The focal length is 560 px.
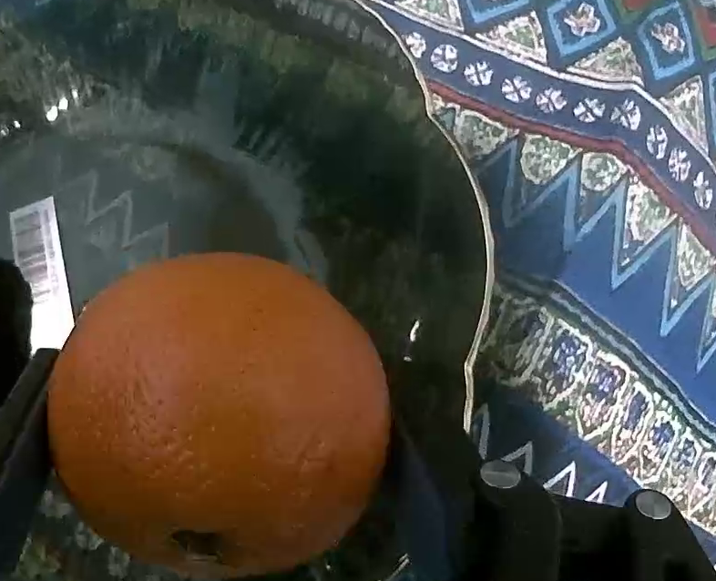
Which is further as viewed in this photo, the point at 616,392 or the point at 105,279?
the point at 105,279

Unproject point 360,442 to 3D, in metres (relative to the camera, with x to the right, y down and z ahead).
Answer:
(0.001, 0.023, 0.085)

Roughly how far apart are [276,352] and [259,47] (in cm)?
14.6

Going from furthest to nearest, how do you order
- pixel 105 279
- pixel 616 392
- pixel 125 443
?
pixel 105 279 > pixel 616 392 > pixel 125 443

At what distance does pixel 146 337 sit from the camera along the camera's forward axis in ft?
0.26

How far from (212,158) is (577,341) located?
13.4 centimetres

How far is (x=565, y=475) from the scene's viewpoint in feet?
0.49

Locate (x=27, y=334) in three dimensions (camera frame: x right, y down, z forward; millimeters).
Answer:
(-112, 18, 170)

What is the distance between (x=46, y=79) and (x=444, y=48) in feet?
0.52

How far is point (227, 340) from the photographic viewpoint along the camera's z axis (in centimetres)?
7.6

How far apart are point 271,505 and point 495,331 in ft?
0.31

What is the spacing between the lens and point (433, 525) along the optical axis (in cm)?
7.9

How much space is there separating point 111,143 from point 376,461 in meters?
0.16

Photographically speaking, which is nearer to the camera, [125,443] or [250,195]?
[125,443]

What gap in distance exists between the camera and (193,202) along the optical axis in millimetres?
185

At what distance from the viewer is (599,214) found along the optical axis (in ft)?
0.52

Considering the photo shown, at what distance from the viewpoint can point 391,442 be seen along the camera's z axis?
9.7 centimetres

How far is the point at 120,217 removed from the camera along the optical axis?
18.4 cm

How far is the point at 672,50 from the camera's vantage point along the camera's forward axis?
0.16 meters

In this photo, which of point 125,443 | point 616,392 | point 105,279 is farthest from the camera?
point 105,279

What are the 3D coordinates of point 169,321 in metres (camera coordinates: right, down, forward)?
(-0.027, 0.005, 0.078)

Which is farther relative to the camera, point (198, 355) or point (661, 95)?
point (661, 95)

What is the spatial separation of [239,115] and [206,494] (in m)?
0.15
